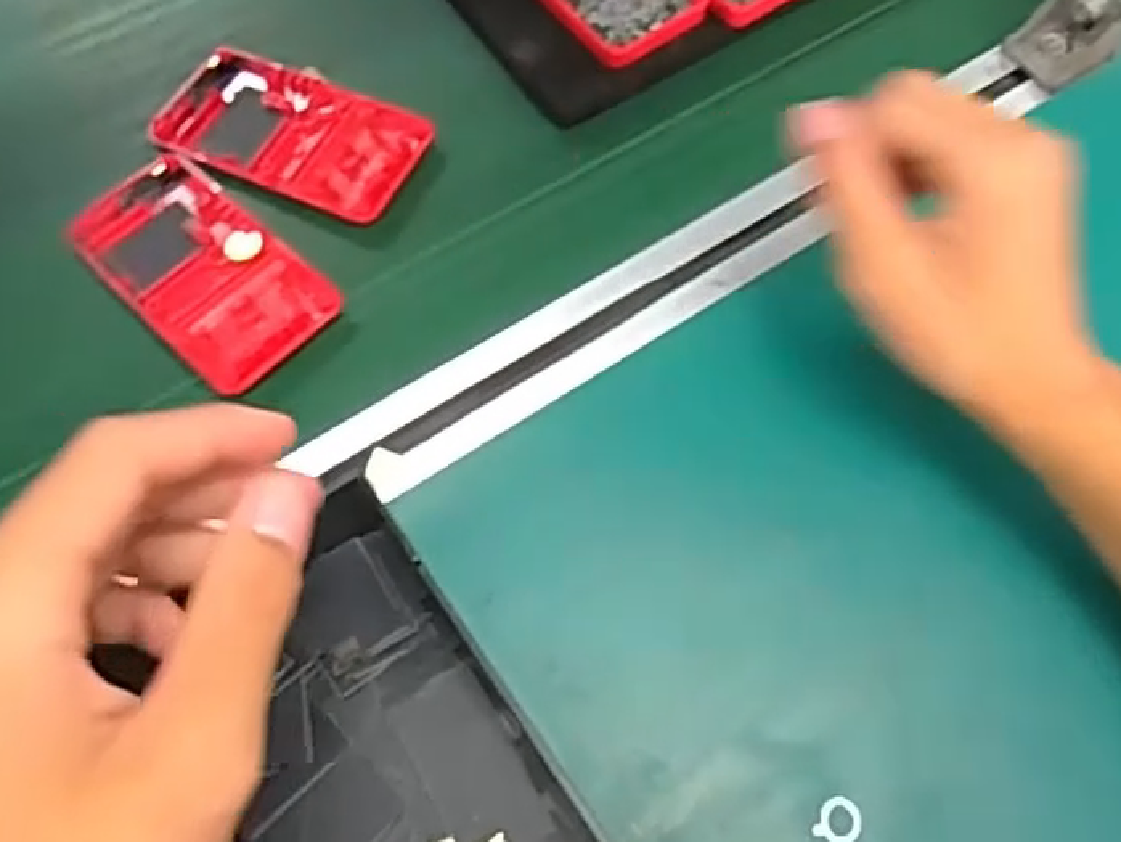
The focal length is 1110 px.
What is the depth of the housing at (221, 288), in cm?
47.0
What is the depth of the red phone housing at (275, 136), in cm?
50.6
